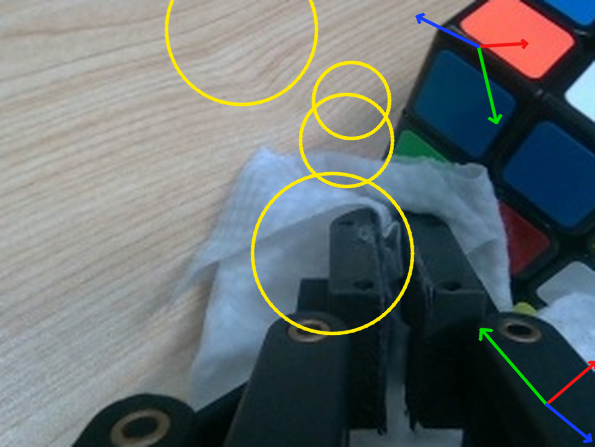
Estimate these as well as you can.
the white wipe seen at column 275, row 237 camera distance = 9.8 centimeters
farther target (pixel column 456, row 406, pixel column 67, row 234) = Pixel column 67, row 234
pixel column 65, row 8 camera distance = 14.5 centimeters
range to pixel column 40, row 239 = 10.9 centimeters
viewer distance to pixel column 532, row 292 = 9.2 centimeters
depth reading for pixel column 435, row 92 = 9.5 centimeters
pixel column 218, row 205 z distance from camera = 11.7 centimeters
